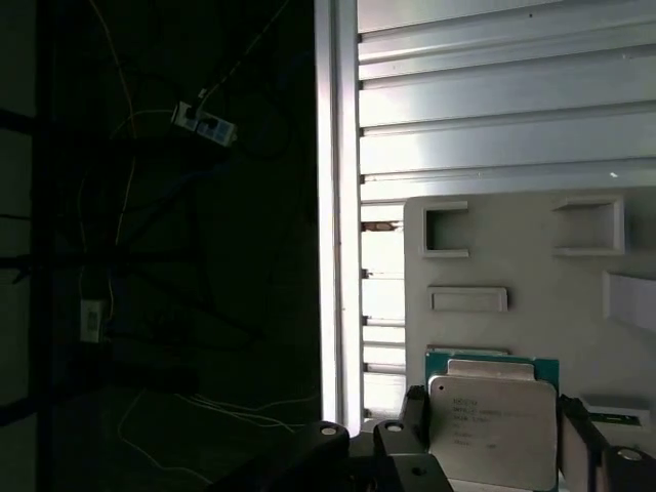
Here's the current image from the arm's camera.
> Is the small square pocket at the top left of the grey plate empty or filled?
The small square pocket is empty.
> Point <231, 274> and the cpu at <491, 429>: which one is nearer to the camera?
The cpu at <491, 429>.
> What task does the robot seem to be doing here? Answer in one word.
Assembly
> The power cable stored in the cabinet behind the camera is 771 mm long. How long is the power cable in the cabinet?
The power cable in the cabinet is 771 mm long.
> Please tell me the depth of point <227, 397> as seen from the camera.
1207 millimetres.
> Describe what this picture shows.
A black gripper is at a metal-topped processor chip over a grey plastic plate on a ribbed metal surface, with a dark area containing loose cables to the left.
